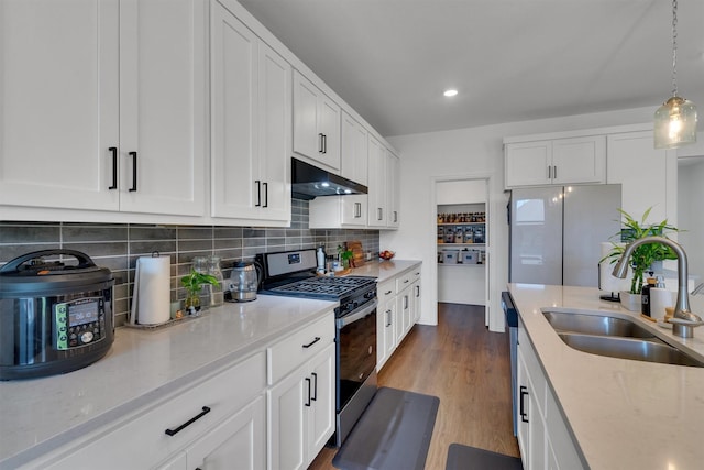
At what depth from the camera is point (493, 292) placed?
3.88m

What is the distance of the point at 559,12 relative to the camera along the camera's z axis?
1871 millimetres

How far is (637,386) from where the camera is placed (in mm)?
802

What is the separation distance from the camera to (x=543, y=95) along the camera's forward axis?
9.93ft

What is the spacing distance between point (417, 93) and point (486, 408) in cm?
278

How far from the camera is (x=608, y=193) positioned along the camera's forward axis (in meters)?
2.94

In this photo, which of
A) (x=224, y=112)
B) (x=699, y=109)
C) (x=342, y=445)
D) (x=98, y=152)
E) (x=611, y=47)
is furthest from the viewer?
(x=699, y=109)

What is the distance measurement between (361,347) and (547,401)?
50.2 inches

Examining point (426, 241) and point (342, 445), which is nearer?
point (342, 445)

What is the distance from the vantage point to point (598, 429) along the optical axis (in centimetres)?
63

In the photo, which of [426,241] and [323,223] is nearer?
[323,223]

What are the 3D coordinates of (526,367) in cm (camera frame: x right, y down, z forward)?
(81, 61, 143)

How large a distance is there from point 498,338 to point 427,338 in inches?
33.8

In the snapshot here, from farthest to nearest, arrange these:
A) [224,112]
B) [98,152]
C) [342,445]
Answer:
[342,445] → [224,112] → [98,152]

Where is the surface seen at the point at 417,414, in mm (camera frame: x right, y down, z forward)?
(463, 1270, 2172)

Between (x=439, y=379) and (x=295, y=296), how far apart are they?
5.41 feet

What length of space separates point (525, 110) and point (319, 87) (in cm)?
251

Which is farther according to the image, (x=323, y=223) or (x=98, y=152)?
(x=323, y=223)

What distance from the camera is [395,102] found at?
10.6 ft

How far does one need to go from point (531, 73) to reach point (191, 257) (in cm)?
297

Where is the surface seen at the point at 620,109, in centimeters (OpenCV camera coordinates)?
(295, -137, 336)

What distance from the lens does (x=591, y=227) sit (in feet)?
9.76

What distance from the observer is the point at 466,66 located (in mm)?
2496
